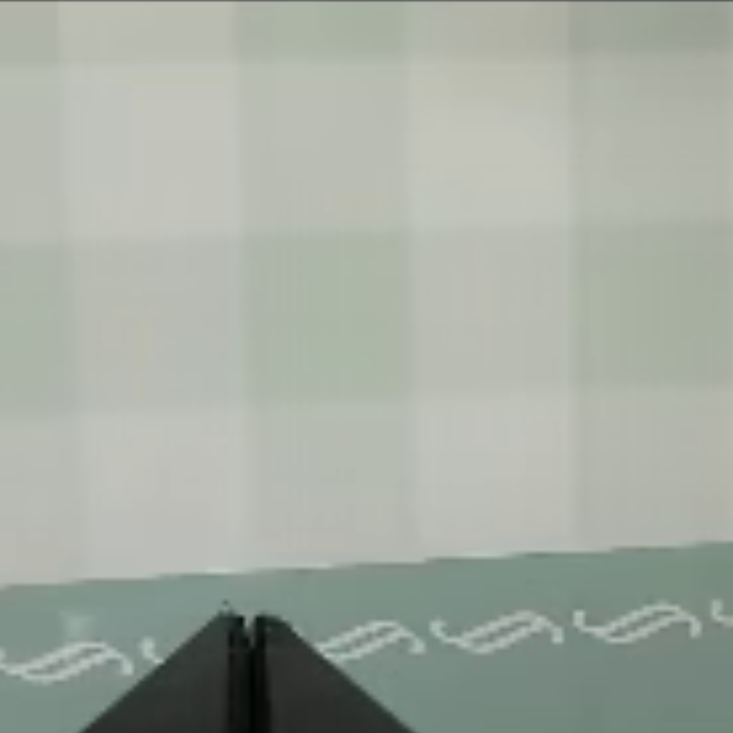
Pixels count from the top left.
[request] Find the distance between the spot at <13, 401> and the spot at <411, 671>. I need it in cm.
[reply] Roughly 11.3 cm.
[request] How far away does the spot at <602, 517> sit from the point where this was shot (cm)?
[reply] I'd say 30.9 cm.
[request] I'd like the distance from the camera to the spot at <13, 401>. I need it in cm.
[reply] Maybe 28.4 cm.
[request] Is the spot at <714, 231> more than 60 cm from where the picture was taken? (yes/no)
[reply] No
